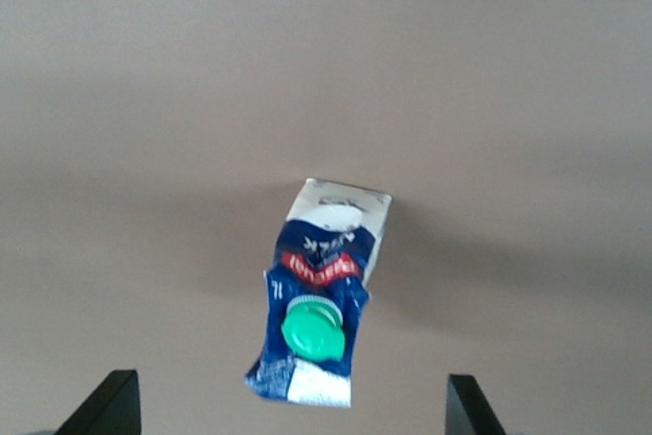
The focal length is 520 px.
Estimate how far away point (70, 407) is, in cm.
58.4
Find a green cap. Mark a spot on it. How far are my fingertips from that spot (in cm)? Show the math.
Where the fingertips would meet: pixel (298, 387), depth ≈ 16.4 cm
Green cap: pixel (312, 333), depth ≈ 27.6 cm
Ahead = object depth − fingertip depth = 27.6 − 16.4 = 11.2 cm
Right of the fingertips ≈ 0.0 cm
Down from the fingertips ≈ 1.2 cm
Distance = √(ahead² + right² + down²) = √(11.2² + 0.0² + 1.2²) = 11.3 cm
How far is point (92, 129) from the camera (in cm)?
48.0
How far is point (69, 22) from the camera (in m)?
0.454
